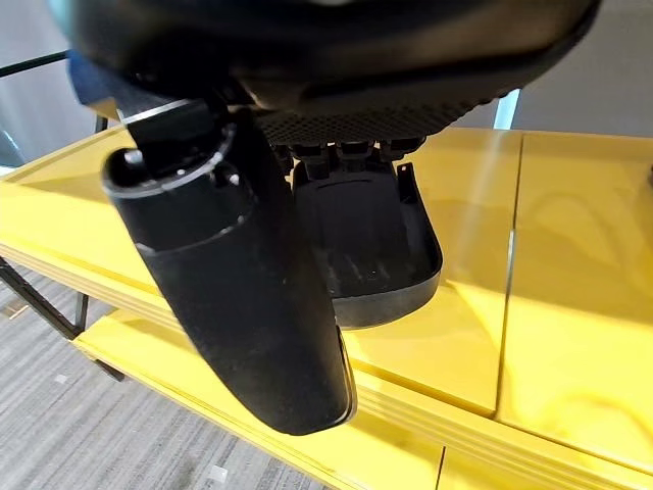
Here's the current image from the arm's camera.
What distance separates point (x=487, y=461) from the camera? That's 20.1 centimeters.
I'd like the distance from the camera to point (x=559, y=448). Around 18.3 centimeters.
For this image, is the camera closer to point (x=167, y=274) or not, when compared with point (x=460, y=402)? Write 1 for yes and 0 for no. 1
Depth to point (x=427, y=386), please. Roughly 22.3 centimeters from the viewpoint.
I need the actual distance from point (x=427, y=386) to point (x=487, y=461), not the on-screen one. Somewhere around 5.6 centimeters.
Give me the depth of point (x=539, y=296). It's about 27.5 centimeters away.
